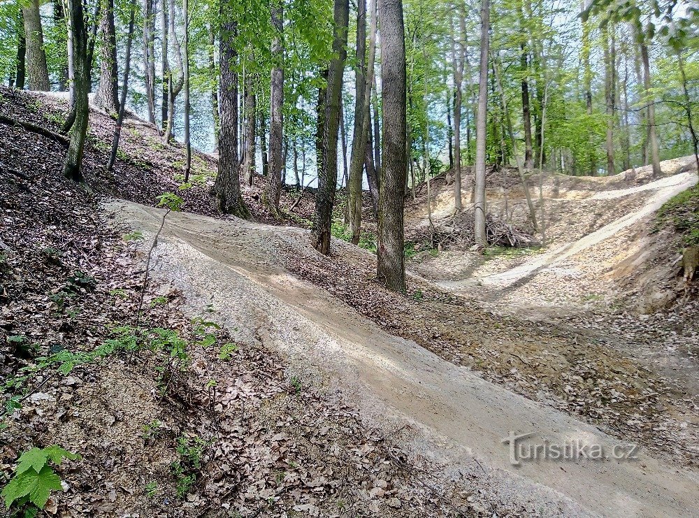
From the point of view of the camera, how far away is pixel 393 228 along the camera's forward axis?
848cm

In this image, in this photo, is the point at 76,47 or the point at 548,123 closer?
the point at 76,47

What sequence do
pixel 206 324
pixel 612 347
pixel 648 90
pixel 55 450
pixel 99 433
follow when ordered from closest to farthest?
pixel 55 450, pixel 99 433, pixel 206 324, pixel 612 347, pixel 648 90

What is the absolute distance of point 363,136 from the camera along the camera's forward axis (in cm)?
1333

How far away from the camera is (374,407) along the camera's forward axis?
14.5 feet

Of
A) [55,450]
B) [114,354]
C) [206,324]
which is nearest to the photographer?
[55,450]

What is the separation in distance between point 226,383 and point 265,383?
396 millimetres

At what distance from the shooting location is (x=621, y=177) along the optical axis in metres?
19.6

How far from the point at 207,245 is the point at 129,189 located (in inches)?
143

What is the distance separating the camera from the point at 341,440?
3.90 meters

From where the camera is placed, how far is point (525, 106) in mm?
20328

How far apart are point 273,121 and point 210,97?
17.4 metres

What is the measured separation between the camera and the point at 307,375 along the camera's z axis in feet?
15.4

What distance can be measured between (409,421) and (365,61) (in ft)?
52.4

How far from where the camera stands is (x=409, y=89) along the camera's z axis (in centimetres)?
1925

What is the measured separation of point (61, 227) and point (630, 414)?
8.59m

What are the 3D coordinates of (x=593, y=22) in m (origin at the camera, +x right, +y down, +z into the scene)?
(10.19, -9.86, 17.06)

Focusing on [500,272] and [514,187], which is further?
[514,187]

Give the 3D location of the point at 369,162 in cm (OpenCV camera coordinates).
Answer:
(104, -502, 2128)

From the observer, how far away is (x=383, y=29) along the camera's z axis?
25.6 feet

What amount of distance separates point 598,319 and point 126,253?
9691mm

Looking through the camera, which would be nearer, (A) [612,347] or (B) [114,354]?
(B) [114,354]

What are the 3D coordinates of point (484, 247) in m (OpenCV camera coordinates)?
(5.31, -0.47, 16.05)
